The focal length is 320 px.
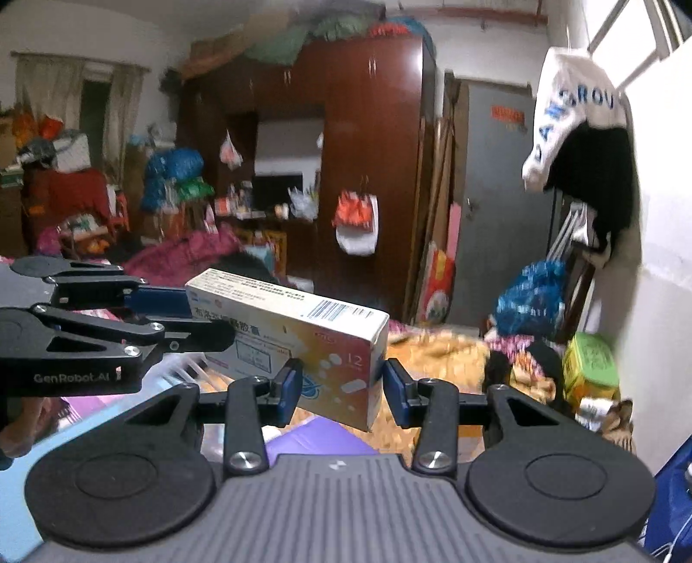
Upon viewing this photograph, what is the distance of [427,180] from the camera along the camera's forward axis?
2.247 metres

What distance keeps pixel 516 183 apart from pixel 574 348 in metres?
1.625

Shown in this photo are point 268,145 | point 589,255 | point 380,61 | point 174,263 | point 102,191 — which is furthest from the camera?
point 268,145

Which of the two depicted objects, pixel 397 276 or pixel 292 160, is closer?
pixel 397 276

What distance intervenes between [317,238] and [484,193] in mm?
1333

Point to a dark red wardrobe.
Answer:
[372, 143]

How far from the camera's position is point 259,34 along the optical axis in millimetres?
2201

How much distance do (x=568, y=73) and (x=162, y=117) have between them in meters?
3.762

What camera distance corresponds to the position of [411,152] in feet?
6.757

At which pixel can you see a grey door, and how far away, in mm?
(498, 204), 2163 mm

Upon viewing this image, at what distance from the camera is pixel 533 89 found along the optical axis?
191.8 centimetres

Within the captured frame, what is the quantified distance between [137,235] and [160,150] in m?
0.907

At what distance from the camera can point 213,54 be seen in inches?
96.04

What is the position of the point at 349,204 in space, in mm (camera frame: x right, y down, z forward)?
(31, -629, 2289)

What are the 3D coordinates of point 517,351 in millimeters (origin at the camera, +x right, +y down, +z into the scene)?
(605, 208, 1013)

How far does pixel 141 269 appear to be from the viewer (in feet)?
3.756

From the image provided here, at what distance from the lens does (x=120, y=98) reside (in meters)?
2.331

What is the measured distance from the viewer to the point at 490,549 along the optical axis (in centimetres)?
3.5

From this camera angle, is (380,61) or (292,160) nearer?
(380,61)
